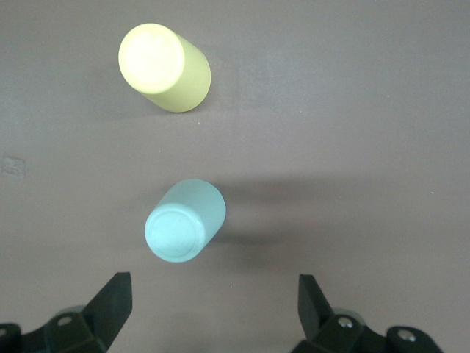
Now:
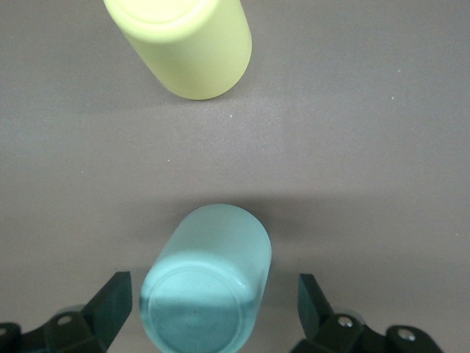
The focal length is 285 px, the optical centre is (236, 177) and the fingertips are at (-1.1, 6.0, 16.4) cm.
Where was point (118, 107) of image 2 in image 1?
[125, 116]
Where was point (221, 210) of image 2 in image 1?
[193, 183]
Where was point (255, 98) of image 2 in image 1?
[213, 111]
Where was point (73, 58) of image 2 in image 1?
[94, 84]
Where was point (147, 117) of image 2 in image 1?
[145, 123]
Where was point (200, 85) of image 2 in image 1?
[177, 106]
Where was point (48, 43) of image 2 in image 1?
[78, 74]
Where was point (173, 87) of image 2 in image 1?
[161, 106]
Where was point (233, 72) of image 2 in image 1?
[199, 96]
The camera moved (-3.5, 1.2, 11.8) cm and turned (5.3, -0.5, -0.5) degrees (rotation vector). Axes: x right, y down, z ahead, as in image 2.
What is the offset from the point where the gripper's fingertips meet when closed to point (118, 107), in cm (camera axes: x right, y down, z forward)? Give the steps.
Same point in image 1: (125, 116)
Lens distortion: small
Corrected for the turn = (125, 116) rotated by (-5.3, 0.5, 0.5) degrees = (130, 142)
Shift in y = 142 - 107 = 35 px
Pixels from centre = 142 - 177 = -35 px
Depth = (focal length × move down - pixels from centre × move ahead) / shift = (285 × 1.2 - (-35) × 11.8) / 35 = (342 - (-413)) / 35 = 755 / 35 = 21.6 cm
Right of the camera = (x - centre x) × depth / focal length = (118 - 236) × 21.6 / 285 = -8.9 cm
Down from the camera = (y - centre y) × depth / focal length = (107 - 177) × 21.6 / 285 = -5.3 cm
Offset = (right, down, depth) - fingertips = (-8.9, -5.3, 21.6) - (-1.1, 6.0, 16.4) = (-7.8, -11.3, 5.2) cm
If I closed now, would that point be between the fingertips? no
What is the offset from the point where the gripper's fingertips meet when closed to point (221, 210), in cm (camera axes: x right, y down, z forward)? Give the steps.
Same point in image 1: (193, 183)
Lens distortion: small
Corrected for the turn = (193, 183) rotated by (-5.3, 0.5, 0.5) degrees = (195, 209)
Shift in x = 195 - 221 = -26 px
Pixels from centre = 195 - 236 = -41 px
Depth = (focal length × move right - pixels from centre × move ahead) / shift = (285 × (-3.5) - (-41) × 11.8) / (-26) = (-997.5 - (-483.8)) / (-26) = -513.7 / (-26) = 19.8 cm
Right of the camera = (x - centre x) × depth / focal length = (221 - 236) × 19.8 / 285 = -1.0 cm
Down from the camera = (y - centre y) × depth / focal length = (210 - 177) × 19.8 / 285 = 2.3 cm
Offset = (right, down, depth) - fingertips = (-1.0, 2.3, 19.8) - (-1.1, 6.0, 16.4) = (0.1, -3.7, 3.4) cm
If I closed now, would that point be between the fingertips? no
